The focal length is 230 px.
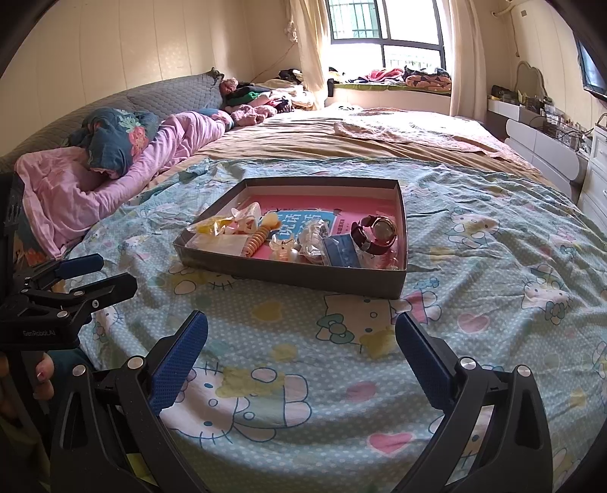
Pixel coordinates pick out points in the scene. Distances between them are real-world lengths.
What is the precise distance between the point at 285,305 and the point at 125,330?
209mm

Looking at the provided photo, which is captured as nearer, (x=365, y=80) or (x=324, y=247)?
(x=324, y=247)

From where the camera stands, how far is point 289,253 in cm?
26.5

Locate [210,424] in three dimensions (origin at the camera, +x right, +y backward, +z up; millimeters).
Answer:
(-72, -136, -140)

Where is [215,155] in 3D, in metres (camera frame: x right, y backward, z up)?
(-0.359, -0.873, 0.395)

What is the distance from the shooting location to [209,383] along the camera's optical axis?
0.168 meters

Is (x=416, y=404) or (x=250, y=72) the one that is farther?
(x=250, y=72)

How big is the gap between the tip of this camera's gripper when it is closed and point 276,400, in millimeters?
89

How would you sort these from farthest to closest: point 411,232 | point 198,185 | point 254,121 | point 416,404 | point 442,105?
point 442,105 → point 254,121 → point 198,185 → point 411,232 → point 416,404

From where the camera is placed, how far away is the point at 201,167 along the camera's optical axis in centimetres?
70.5

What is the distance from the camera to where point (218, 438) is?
0.125 m

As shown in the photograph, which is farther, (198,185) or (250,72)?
(250,72)

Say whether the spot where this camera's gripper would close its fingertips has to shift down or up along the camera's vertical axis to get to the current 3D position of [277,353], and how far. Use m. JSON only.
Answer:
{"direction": "down", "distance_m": 0.057}

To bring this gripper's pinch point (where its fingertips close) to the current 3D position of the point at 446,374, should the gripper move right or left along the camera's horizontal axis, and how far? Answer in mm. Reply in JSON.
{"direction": "right", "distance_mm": 49}

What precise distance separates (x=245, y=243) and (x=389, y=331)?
0.204 m

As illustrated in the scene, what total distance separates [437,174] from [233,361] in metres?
0.530

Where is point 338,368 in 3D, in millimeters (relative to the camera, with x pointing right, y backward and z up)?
(31, -175, -99)

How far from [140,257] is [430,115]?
1.664 metres

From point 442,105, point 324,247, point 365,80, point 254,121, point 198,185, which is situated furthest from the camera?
point 365,80

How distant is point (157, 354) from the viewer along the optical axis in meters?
0.072

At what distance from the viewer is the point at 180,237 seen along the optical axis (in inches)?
12.30

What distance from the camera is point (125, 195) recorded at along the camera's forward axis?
0.591 metres

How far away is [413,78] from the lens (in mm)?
1910

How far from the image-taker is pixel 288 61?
215.8 centimetres

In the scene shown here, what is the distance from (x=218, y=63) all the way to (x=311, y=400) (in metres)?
2.911

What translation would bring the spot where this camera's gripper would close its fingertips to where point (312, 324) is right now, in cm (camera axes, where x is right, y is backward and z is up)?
(0.9, -8.9, -3.6)

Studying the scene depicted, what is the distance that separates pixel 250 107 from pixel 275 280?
1.772m
